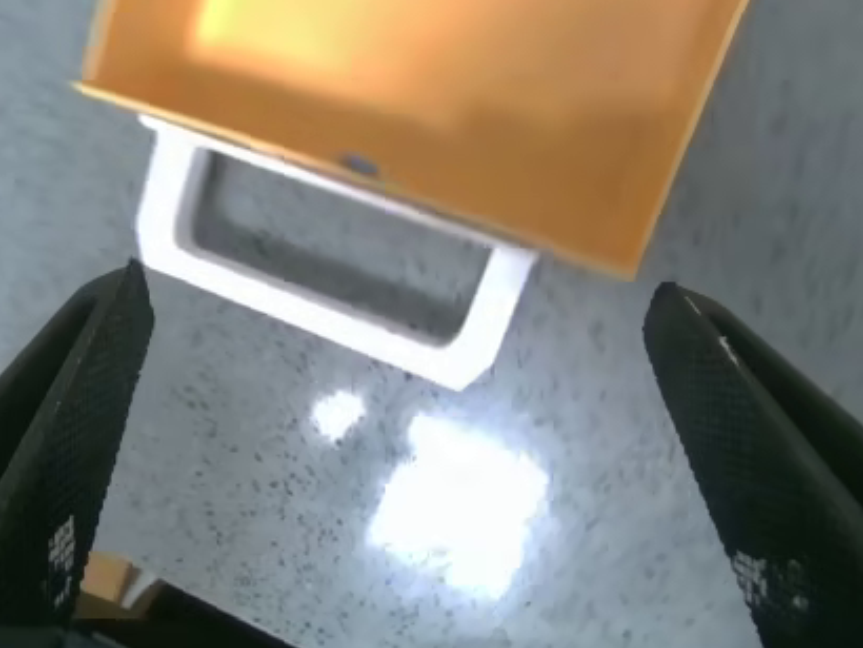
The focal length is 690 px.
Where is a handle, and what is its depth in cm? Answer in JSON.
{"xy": [451, 362], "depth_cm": 24.7}
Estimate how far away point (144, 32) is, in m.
0.252
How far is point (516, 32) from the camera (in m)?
0.257
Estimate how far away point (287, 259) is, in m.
0.292
